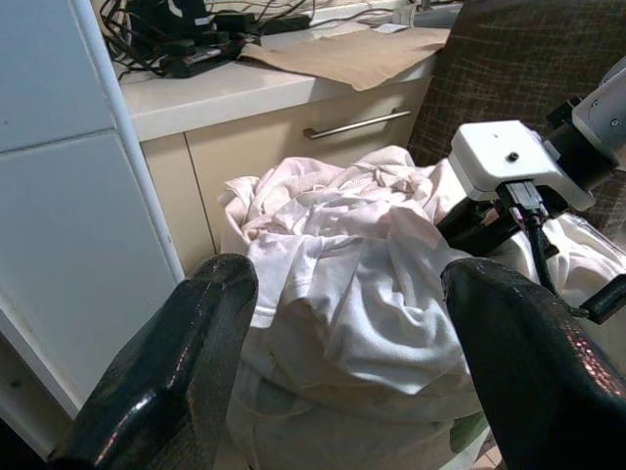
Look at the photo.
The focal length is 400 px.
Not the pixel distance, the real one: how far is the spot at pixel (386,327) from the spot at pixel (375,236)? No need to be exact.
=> about 7 centimeters
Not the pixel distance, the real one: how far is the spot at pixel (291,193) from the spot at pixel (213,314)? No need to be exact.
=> about 38 centimeters
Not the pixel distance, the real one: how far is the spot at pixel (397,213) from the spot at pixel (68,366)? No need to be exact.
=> about 34 centimeters
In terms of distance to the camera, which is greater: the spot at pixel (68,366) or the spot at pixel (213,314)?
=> the spot at pixel (68,366)
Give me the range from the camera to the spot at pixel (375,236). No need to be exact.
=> about 29 centimeters
